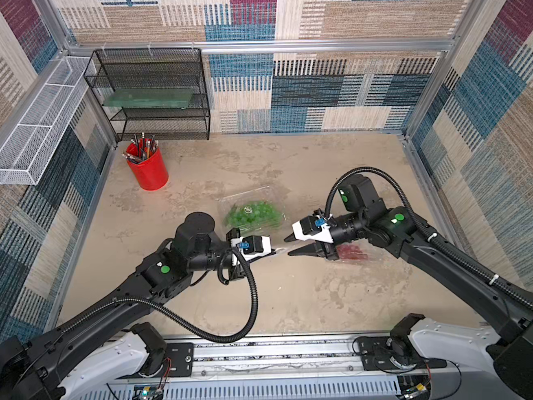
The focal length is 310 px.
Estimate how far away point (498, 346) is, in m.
0.48
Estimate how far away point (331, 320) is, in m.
0.81
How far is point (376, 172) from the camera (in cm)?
56.2
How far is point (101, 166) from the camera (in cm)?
119.0
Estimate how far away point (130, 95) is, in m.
1.00
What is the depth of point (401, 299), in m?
0.84
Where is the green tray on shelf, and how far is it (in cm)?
(127, 98), 100.0 cm
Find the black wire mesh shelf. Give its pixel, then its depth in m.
(141, 91), 1.092 m
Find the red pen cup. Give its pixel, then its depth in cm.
(145, 160), 97.1 cm
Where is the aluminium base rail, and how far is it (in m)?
(323, 367), 0.741 m
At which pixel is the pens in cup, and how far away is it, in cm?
(142, 149), 100.8 cm
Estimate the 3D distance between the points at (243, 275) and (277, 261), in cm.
32.9
